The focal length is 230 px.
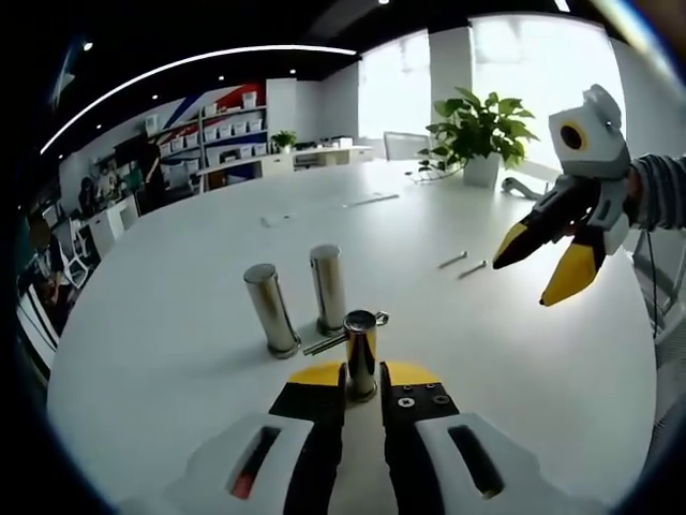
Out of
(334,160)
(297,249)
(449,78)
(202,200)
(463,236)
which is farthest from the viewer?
(334,160)

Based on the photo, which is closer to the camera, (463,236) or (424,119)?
(463,236)

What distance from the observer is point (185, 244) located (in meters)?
0.311

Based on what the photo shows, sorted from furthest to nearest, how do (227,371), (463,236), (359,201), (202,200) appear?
(202,200) → (359,201) → (463,236) → (227,371)

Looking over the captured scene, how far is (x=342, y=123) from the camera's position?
4243 mm

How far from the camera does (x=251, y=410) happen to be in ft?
0.345

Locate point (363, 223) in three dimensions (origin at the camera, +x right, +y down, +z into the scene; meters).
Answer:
(0.008, -0.060, 0.350)

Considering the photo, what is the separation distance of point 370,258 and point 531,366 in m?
0.198

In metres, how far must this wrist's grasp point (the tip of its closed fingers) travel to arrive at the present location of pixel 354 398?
0.023

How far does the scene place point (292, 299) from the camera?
0.198 m

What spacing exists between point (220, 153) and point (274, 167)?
258.9 cm

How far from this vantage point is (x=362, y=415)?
0.108 metres

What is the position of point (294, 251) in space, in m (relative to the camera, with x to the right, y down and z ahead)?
(-0.080, -0.014, 0.275)

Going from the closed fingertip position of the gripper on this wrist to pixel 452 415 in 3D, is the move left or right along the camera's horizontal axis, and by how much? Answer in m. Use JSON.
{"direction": "right", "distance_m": 0.028}

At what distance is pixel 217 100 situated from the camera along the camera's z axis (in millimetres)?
3310

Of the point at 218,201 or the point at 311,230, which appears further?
the point at 218,201

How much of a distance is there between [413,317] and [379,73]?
435.2cm

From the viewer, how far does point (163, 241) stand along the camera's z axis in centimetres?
32.7

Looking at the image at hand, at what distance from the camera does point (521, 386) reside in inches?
4.26

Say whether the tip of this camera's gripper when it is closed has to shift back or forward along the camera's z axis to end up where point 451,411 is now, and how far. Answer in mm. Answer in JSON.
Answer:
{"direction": "back", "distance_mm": 54}

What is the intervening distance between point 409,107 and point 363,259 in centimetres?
353.0

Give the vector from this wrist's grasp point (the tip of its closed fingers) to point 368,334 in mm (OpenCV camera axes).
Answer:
(0, -29, -25)

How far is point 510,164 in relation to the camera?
2.035 feet

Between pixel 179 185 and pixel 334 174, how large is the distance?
15.260 ft

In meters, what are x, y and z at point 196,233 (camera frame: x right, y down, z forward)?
(-0.308, -0.056, 0.350)

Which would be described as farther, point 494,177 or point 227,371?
point 494,177

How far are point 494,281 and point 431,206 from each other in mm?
258
